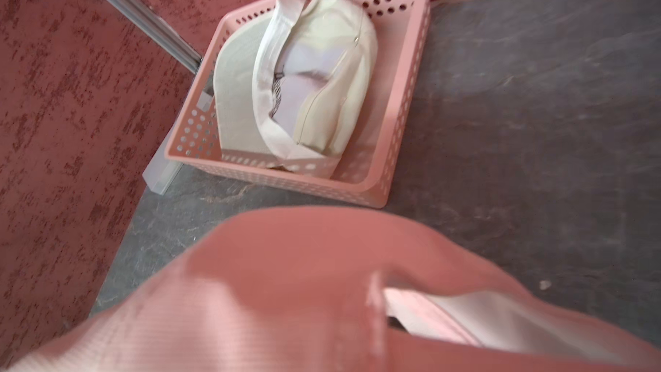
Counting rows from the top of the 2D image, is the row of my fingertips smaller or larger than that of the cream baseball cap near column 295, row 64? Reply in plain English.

The row number is larger for the fingertips.

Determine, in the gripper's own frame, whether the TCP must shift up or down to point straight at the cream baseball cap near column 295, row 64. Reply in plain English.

In the tool frame, the vertical direction toward the cream baseball cap near column 295, row 64 is up.

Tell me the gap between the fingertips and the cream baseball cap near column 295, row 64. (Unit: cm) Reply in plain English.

Looks like 32.4 centimeters.

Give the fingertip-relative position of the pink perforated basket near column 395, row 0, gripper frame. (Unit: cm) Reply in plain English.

10.6 centimeters right, 15.0 centimeters up and 30.8 centimeters forward in the gripper frame.

